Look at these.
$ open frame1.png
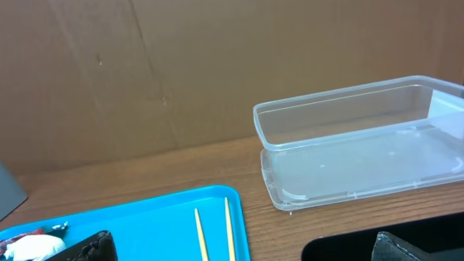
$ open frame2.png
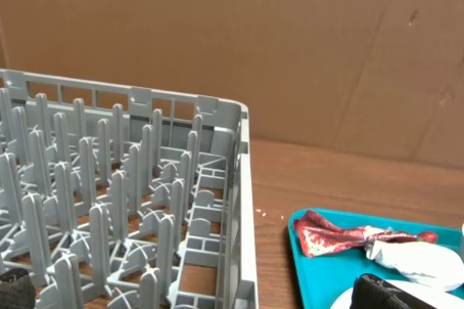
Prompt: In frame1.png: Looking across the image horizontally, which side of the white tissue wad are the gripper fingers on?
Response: right

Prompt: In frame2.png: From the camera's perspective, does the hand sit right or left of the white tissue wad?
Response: left

